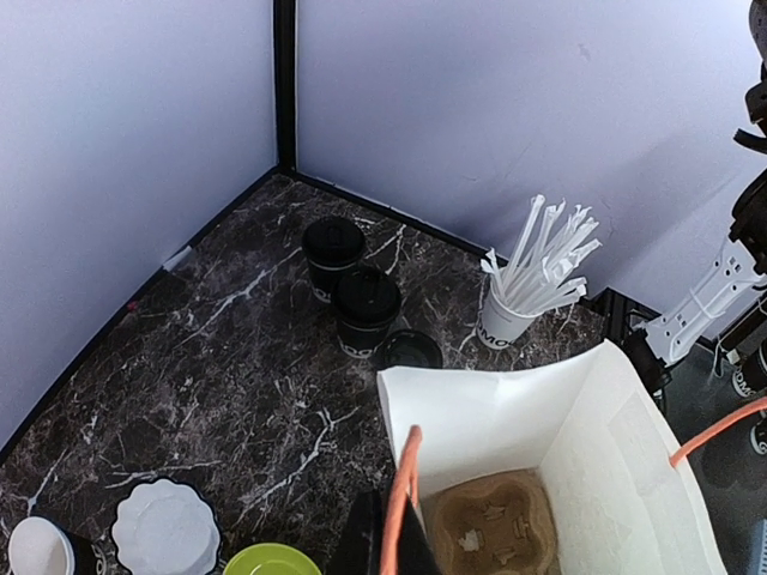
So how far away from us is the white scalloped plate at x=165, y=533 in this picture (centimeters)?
38.8 centimeters.
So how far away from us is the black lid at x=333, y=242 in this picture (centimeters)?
55.0 centimeters.
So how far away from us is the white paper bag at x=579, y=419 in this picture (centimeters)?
20.1 centimeters.
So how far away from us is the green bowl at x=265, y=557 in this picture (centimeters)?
37.9 centimeters.
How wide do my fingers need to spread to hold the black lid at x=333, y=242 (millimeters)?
About 85 millimeters, judging by the image.
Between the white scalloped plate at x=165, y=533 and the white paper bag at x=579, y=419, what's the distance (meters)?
Looks like 0.463 meters.
